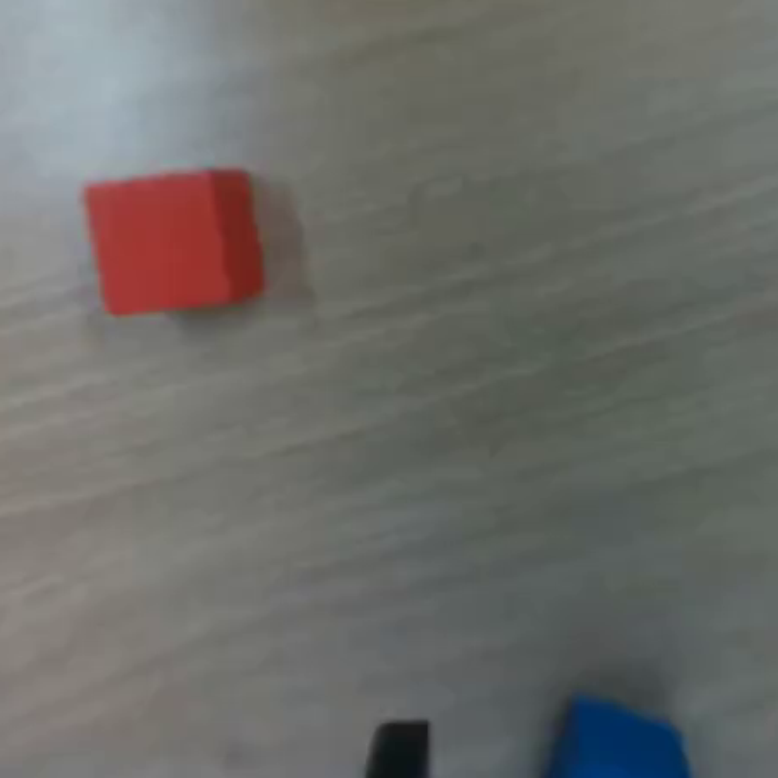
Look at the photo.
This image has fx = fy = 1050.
Which way should I slide the crop box to centre the dark-blue cube @ column 610, row 749, right or left?

Right.

To push the dark-blue cube @ column 610, row 749 toward the red cube @ column 176, row 234, should I put my hand on the left or right side of the dark-blue cube @ column 610, row 749, as seen from the camera?

Right.

If one arm comes in from the left edge of the photo and another from the right, which arm is farther from the red cube @ column 176, row 234, right or left?

Right.

